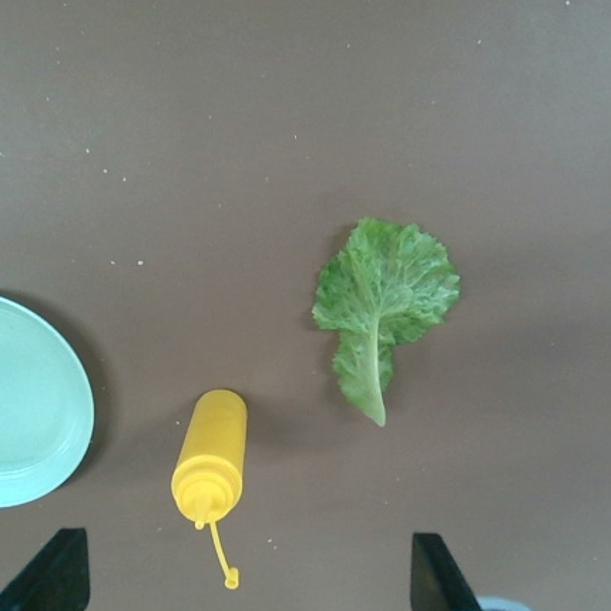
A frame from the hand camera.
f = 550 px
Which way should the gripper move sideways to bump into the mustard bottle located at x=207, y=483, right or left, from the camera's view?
left
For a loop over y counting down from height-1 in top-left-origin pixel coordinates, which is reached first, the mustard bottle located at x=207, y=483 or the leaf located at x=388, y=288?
the mustard bottle
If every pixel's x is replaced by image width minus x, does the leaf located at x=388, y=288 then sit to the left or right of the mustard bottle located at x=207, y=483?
left
